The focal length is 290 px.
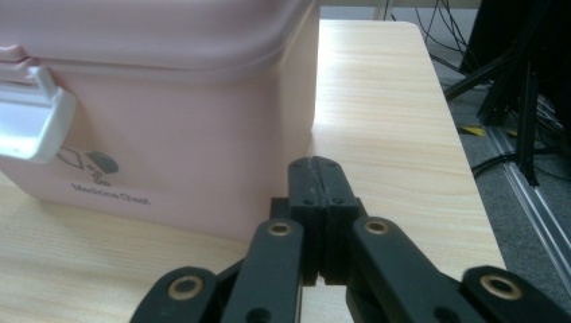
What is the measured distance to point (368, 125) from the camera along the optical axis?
27.8cm

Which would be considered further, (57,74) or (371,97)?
(371,97)

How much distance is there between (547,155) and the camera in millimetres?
1087

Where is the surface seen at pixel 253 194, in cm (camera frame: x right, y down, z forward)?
(-1.8, 1.9, 16.7)

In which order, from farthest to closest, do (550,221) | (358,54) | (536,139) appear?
1. (536,139)
2. (550,221)
3. (358,54)

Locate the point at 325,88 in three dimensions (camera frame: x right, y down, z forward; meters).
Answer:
(0.045, -0.083, 0.330)

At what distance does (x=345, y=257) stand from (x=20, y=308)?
203 millimetres

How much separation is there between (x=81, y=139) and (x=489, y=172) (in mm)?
1219

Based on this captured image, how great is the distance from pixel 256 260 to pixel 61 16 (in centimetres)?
12.0

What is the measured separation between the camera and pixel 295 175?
9.9 cm

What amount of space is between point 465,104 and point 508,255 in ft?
2.515

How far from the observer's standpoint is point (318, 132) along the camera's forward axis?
10.82 inches

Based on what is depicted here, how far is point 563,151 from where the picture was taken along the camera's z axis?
104.8 centimetres

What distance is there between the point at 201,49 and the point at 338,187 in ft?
0.235

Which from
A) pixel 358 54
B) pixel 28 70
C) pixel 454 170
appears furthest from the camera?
pixel 358 54

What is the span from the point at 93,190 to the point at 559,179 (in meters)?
1.351

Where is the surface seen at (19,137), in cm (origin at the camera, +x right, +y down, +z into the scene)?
(-11.1, -1.0, 12.2)

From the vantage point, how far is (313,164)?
0.116 meters

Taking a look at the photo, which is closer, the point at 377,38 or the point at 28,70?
the point at 28,70

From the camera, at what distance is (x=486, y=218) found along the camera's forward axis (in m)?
0.200

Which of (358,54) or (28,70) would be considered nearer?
(28,70)

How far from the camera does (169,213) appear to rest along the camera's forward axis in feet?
0.640

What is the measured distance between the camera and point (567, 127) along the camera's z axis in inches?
41.38
